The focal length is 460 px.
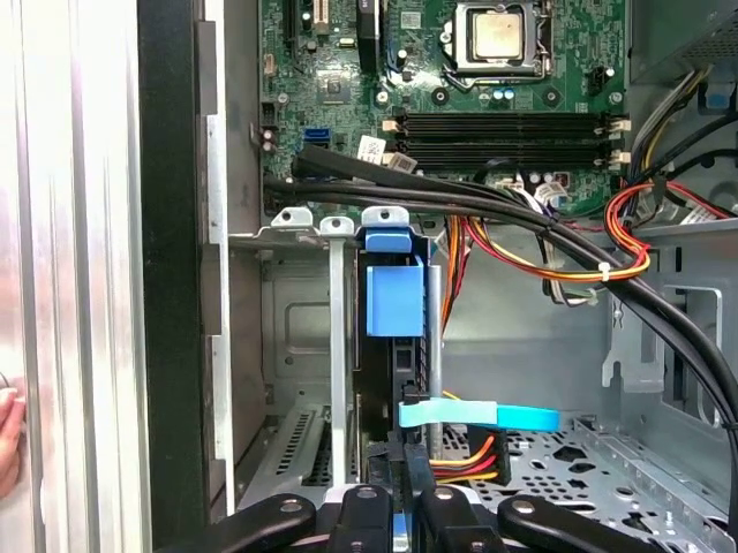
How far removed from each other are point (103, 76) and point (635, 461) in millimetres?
436

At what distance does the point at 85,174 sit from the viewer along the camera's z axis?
323mm

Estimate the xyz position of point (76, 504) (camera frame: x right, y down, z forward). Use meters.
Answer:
(-0.215, 0.163, 0.331)

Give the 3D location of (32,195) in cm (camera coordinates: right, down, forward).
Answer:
(-24.1, -6.2, 32.3)

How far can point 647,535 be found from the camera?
19.8 centimetres

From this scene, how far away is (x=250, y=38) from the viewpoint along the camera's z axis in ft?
0.938

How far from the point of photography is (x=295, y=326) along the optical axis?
12.78 inches

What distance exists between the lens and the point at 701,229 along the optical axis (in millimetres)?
231

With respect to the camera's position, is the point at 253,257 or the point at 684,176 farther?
the point at 684,176

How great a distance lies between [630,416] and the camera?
30.6 cm

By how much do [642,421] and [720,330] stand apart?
0.319 feet

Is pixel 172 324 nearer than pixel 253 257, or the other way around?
pixel 172 324

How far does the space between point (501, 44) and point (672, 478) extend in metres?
0.282

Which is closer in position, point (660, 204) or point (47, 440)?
point (660, 204)

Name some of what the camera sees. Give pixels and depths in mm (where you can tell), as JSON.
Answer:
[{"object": "disk", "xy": [398, 381], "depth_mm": 174}, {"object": "light blue flat cable", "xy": [484, 413]}]

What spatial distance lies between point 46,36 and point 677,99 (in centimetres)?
43.3

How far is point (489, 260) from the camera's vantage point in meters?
0.328

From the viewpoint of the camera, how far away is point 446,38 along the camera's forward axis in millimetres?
302
